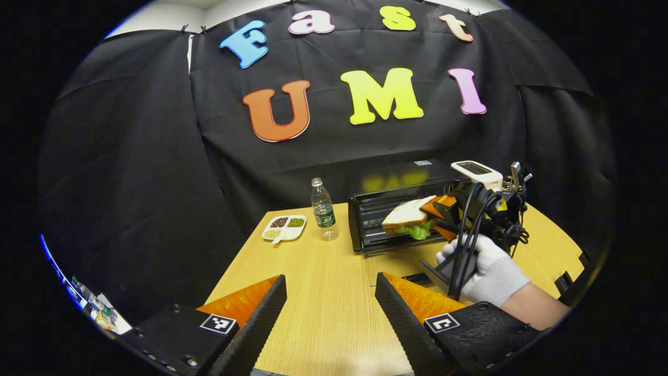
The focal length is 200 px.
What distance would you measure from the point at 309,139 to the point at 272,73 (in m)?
0.422

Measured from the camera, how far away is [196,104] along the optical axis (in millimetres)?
700

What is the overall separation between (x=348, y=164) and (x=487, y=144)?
793 millimetres

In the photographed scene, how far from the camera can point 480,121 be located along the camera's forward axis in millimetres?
754

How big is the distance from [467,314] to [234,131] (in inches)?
39.11

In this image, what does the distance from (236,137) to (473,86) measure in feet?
4.037

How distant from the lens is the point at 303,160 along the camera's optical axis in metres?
0.876

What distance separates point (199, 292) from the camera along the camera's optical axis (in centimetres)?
63.7

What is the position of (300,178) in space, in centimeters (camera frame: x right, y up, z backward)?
(-15.7, 5.1, -89.9)

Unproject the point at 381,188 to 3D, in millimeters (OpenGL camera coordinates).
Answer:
(118, -2, -472)

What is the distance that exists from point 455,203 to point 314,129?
0.721 metres

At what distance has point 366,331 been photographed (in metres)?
0.285

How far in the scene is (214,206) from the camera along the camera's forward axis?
0.826 m

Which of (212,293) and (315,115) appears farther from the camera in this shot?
(315,115)

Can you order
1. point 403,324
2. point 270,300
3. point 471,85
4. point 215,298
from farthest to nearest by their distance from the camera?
1. point 471,85
2. point 215,298
3. point 270,300
4. point 403,324

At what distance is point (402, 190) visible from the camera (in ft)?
1.480

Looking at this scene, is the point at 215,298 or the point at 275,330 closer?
the point at 275,330

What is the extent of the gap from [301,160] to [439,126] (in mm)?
683

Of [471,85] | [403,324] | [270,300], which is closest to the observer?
[403,324]

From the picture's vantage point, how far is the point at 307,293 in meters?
0.411

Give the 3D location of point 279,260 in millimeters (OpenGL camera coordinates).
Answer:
(-167, -250, -546)

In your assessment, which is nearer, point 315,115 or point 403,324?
point 403,324

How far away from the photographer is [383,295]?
0.119 m
